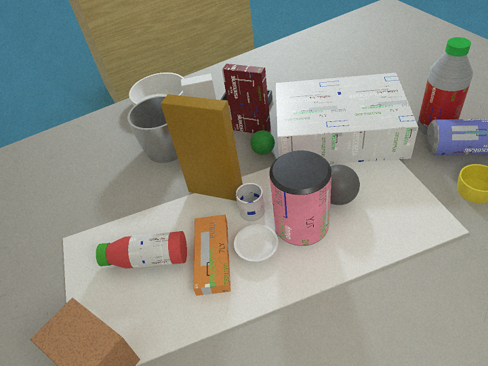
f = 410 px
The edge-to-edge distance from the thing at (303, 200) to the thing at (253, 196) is 2.0 centimeters.
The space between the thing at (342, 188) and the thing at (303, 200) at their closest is 0.6 centimeters.
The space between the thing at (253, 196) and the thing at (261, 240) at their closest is 1.6 centimeters.
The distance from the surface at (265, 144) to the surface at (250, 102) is 7.7 centimeters.
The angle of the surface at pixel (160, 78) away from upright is 6 deg.
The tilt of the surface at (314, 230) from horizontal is 90 deg.
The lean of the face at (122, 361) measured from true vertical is 0 deg.
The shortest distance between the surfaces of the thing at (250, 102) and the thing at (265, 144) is 2.1 centimeters.
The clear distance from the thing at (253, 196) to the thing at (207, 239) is 2.1 centimeters.
